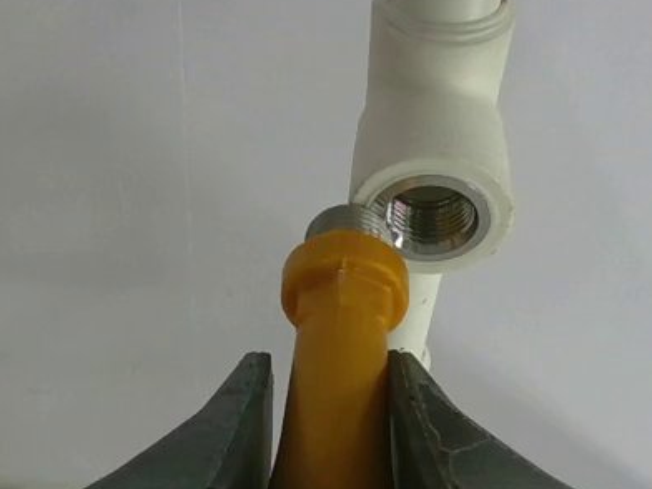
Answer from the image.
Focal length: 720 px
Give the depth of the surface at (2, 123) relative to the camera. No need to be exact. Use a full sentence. The surface at (2, 123) is at a depth of 57 cm.
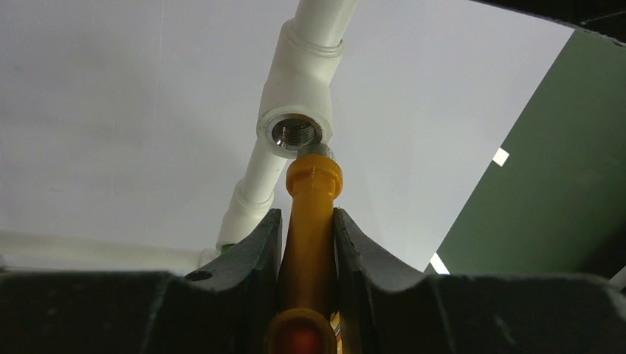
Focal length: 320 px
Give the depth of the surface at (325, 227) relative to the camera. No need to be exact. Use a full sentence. The surface at (325, 227) is at a depth of 13 cm.
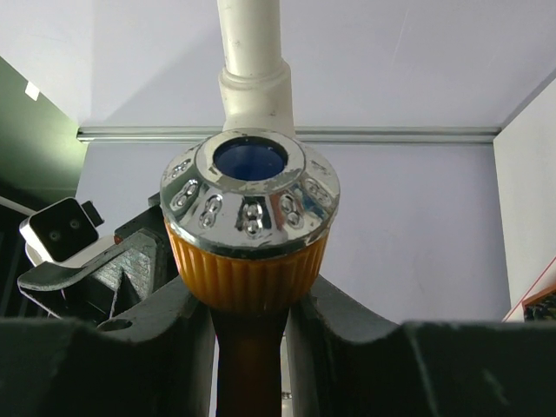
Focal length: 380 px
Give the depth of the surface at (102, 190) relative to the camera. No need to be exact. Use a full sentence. The surface at (102, 190) is at a depth of 89 cm.
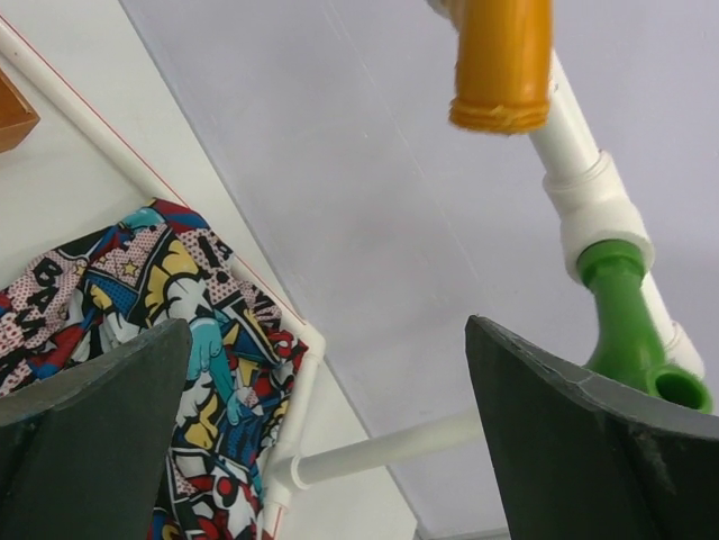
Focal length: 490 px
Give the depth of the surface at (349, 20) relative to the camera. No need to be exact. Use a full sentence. The surface at (349, 20) is at a depth of 56 cm.
